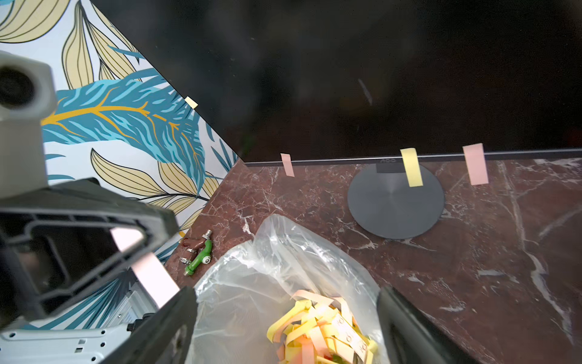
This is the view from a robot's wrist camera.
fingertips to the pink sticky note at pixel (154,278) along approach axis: 3 cm.
